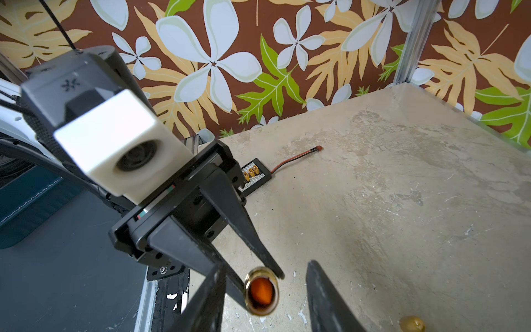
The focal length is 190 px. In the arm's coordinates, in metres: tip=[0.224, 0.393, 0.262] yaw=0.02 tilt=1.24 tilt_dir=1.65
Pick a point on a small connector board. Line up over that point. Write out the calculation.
Small connector board: pixel (256, 175)
Going straight down, the gripper lands at: (268, 278)
Gap right in the image ≈ -0.063 m
Gap up in the image ≈ 0.272 m
Image right, in the arm's axes = (cos(yaw), sin(yaw)) = (cos(0.02), sin(0.02)) = (1.000, 0.020)
Image up, in the arm's axes = (-sin(yaw), cos(yaw)) = (-0.020, 1.000)
Move = gap right × image right + gap up × image up = -0.063 × (1.000, 0.020) + 0.272 × (-0.020, 1.000) = (-0.068, 0.271) m
New position = tip + move = (0.224, 0.393) + (-0.068, 0.271) = (0.156, 0.664) m
Distance to move = √((-0.068)² + 0.271²) = 0.279 m
Lined up already (within 0.02 m)? 0.279 ≥ 0.02, so no
